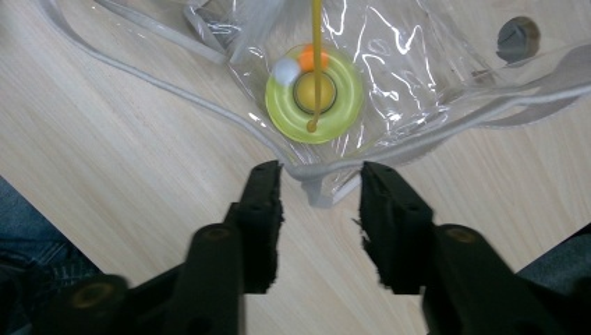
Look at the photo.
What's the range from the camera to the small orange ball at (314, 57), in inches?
About 10.3in.

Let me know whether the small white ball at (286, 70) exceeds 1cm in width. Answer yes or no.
Yes.

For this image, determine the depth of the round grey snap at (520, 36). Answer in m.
Close to 0.320m.

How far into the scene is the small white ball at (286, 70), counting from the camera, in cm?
Its depth is about 26.7cm.

